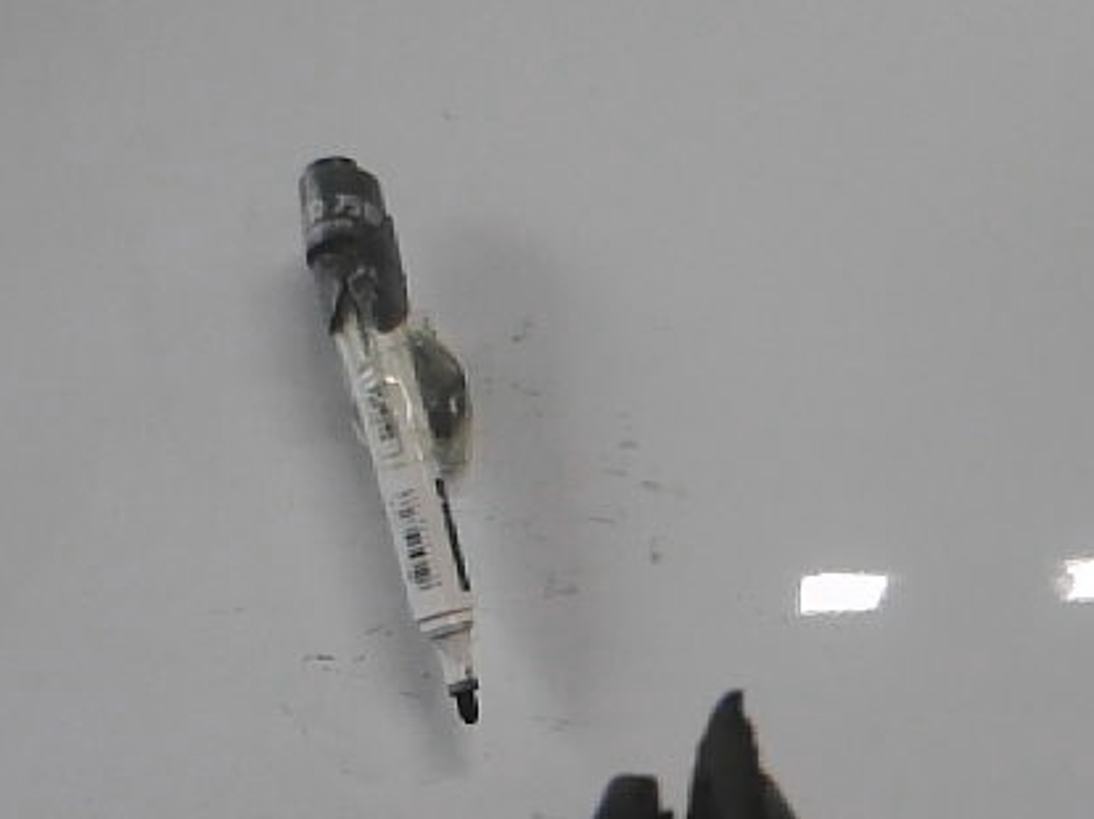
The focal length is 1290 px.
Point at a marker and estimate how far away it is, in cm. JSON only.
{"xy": [405, 376], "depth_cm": 31.1}
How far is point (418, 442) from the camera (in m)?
0.31
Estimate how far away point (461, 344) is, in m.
0.34
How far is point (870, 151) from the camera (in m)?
0.34
